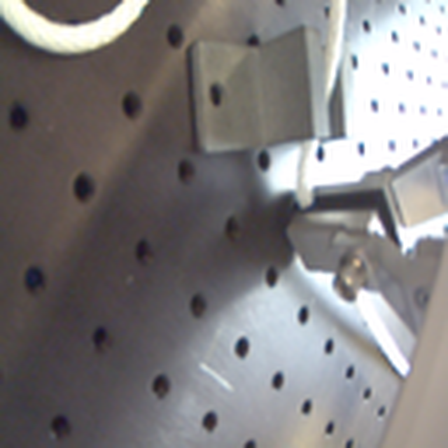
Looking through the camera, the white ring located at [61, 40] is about 0.092 m away.
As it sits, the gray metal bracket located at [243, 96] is 0.029 m tall.
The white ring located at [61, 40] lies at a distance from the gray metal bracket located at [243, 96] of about 0.067 m.
